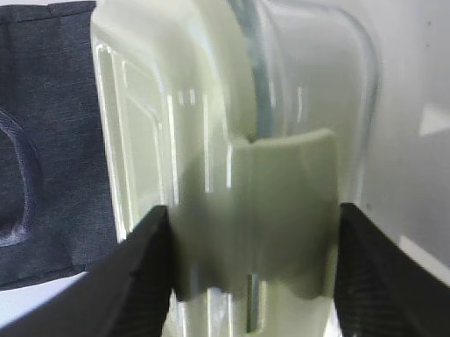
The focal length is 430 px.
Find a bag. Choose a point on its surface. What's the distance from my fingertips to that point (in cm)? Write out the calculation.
Where the fingertips would meet: pixel (252, 233), depth ≈ 12.1 cm
Bag: pixel (45, 224), depth ≈ 34.1 cm
Forward = object depth − fingertip depth = 34.1 − 12.1 = 22.0 cm
Right of the fingertips ≈ -16.5 cm
Down from the fingertips ≈ 3.9 cm
Distance = √(forward² + right² + down²) = √(22.0² + (-16.5)² + 3.9²) = 27.8 cm
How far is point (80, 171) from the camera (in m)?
0.348
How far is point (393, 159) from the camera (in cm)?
12.1
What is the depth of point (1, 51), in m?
0.344
